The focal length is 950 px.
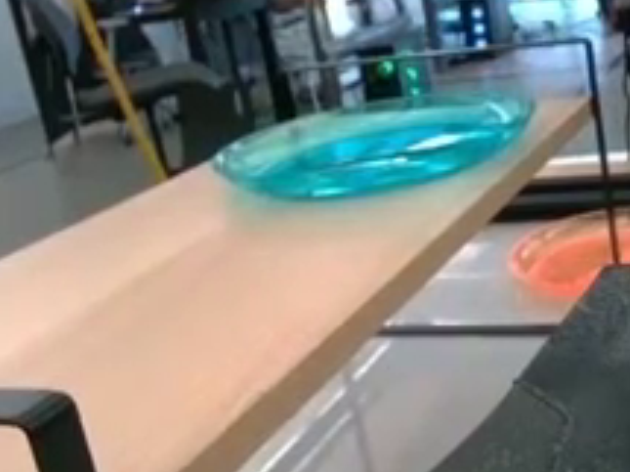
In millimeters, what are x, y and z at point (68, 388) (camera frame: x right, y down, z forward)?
(-67, 43, 303)

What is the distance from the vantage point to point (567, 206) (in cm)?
78.2

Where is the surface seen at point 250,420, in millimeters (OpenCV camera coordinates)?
(-14, 47, 258)

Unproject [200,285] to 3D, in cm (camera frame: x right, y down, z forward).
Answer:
(-3.8, 1.7, 36.5)

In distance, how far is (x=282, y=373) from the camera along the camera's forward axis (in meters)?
0.28

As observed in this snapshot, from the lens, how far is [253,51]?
4.38m

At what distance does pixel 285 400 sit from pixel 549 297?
402mm

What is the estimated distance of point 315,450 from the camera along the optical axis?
0.54 metres

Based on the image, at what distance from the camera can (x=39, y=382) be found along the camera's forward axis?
1.030ft

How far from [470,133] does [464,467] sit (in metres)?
0.41

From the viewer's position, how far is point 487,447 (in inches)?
2.62

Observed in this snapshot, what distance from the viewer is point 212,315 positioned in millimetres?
332

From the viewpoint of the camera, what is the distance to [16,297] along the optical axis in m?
0.40

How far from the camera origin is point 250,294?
343mm
